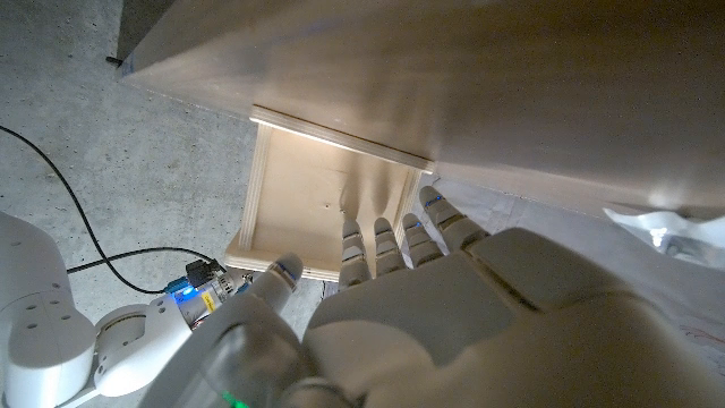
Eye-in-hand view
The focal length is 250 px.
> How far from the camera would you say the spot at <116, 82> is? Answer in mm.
679mm
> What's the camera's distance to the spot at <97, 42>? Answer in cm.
64.2cm
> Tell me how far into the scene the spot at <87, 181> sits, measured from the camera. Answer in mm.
699mm
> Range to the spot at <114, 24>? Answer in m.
0.652m
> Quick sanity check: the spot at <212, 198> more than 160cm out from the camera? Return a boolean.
False
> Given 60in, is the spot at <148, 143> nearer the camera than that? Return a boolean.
True
